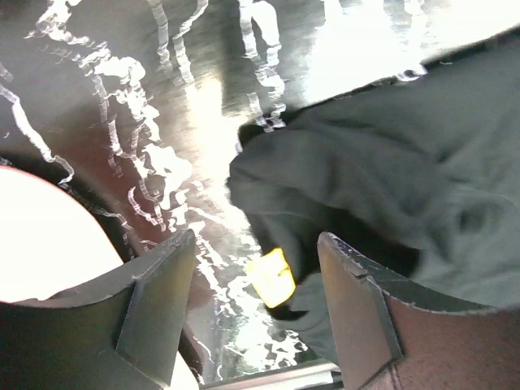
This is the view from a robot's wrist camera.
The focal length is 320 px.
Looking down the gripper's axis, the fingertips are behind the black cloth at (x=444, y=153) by 10.9 cm.
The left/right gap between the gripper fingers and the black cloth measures 14.8 cm to the right.
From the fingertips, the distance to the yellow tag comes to 12.7 cm.
